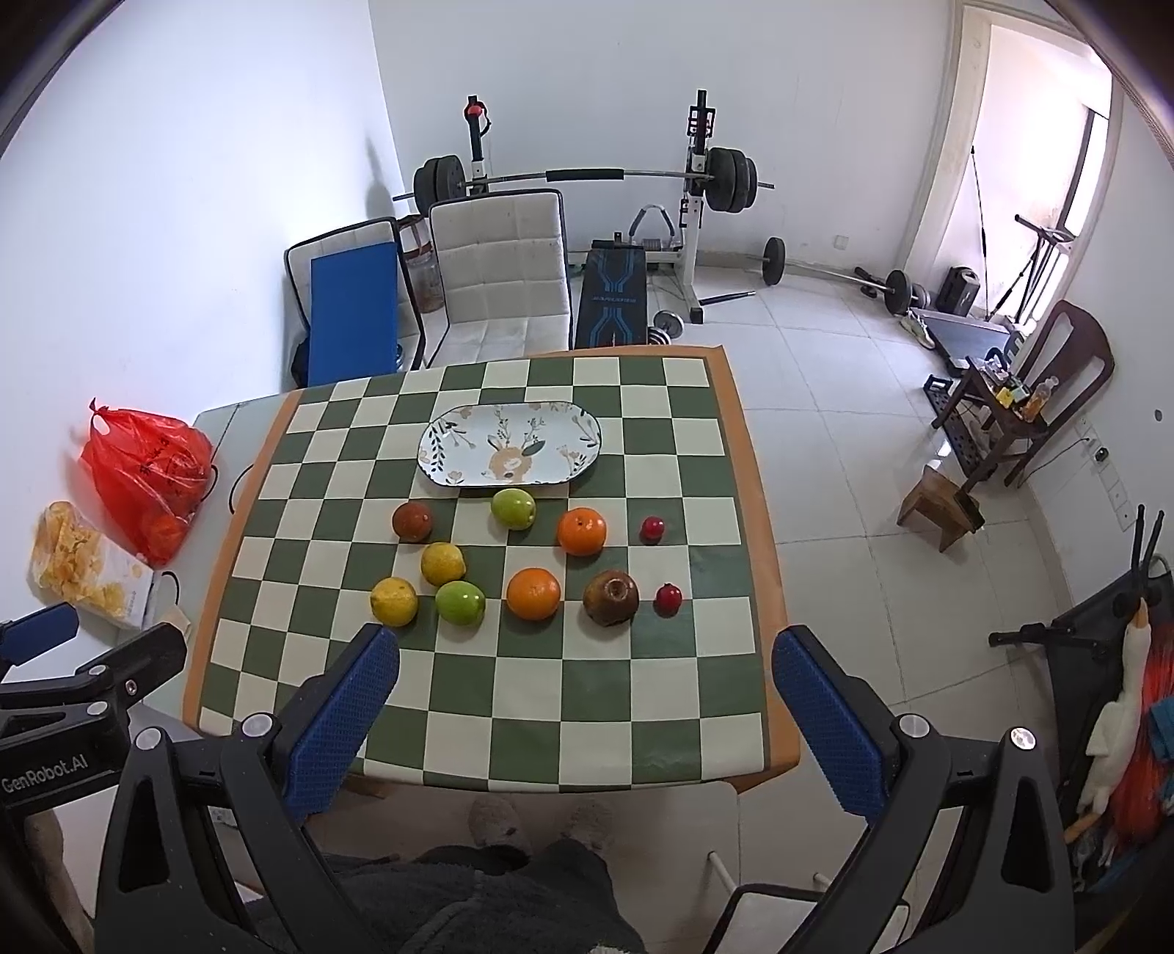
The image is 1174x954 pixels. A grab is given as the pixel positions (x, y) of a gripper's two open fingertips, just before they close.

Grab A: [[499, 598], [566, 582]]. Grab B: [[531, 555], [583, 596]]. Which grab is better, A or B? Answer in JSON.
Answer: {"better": "A", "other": "slips"}

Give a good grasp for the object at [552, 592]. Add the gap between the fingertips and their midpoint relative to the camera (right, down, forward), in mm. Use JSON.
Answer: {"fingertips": [[502, 610], [566, 586]], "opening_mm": 85, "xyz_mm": [-60, 123, 547]}

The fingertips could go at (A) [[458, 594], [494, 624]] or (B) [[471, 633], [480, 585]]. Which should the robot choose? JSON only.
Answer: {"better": "B", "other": "finger_hits_object"}

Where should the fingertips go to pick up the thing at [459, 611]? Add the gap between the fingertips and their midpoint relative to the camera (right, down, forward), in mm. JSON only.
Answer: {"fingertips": [[440, 626], [487, 588]], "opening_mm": 78, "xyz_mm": [-148, 135, 537]}

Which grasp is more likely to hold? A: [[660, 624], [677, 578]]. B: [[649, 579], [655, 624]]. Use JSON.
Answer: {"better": "A", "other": "slips"}

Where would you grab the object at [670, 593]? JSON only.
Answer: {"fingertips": [[649, 593], [687, 608]]}

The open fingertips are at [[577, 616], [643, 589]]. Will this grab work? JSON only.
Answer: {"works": true}

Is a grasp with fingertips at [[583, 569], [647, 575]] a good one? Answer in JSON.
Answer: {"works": false, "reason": "slips"}

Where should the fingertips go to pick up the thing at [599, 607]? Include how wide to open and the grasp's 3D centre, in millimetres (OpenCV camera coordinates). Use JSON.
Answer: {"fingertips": [[576, 599], [646, 602]], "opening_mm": 84, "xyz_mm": [33, 122, 528]}

